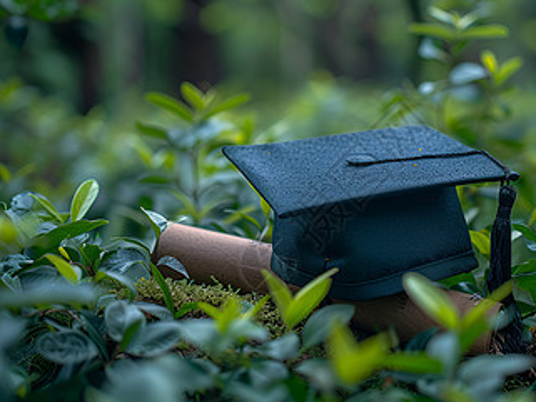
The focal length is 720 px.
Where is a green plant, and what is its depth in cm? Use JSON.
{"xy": [192, 149], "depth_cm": 85.0}
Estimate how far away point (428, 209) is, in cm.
62.4
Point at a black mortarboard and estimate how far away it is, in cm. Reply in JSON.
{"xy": [369, 206], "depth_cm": 60.3}
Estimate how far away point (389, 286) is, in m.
0.586
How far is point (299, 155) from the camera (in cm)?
64.1
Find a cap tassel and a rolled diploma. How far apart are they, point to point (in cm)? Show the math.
Cap tassel: at (505, 272), depth ≈ 59.1 cm
Rolled diploma: at (256, 261), depth ≈ 65.4 cm
Offset in the image plane ≈ 21.2 cm
Depth offset = 65.4 - 59.1 = 6.3 cm
Total distance = sqrt(offset in the image plane^2 + depth offset^2) = sqrt(21.2^2 + 6.3^2) = 22.1 cm
